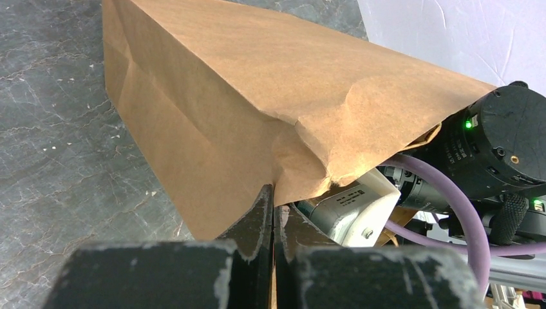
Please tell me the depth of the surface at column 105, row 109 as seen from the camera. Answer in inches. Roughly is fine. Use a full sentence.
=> From the viewpoint of this photo, the surface at column 105, row 109 is 13 inches away.
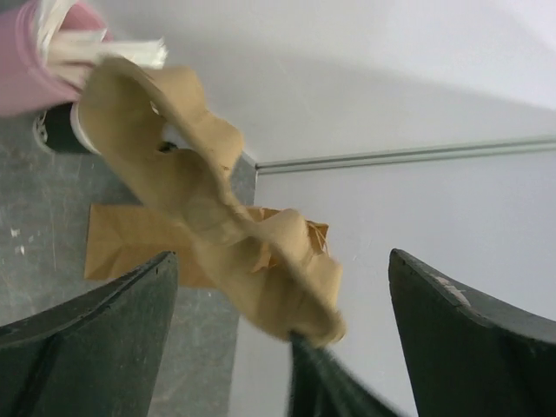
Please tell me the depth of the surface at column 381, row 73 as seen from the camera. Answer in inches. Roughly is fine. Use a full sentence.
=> From the viewpoint of this photo, the surface at column 381, row 73 is 28 inches away.
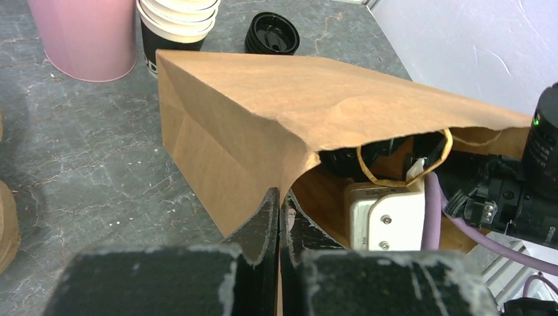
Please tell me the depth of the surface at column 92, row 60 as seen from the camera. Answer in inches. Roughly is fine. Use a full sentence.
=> From the viewpoint of this photo, the surface at column 92, row 60 is 14 inches away.
